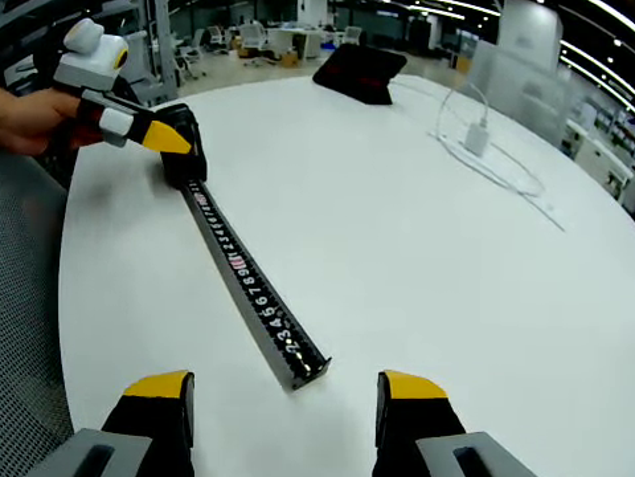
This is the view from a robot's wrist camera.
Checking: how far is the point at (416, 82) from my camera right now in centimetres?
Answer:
Depth: 81.6 centimetres.
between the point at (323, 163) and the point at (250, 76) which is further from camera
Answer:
Looks like the point at (250, 76).
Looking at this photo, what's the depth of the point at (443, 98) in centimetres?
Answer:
71.3 centimetres, roughly.
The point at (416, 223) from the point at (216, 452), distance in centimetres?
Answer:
Just about 26.2 centimetres.
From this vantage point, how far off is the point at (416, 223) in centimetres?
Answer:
27.8 centimetres from the camera.
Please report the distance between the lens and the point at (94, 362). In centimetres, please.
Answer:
About 13.6 centimetres.
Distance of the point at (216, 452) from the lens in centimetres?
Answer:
Somewhere near 11.8 centimetres.
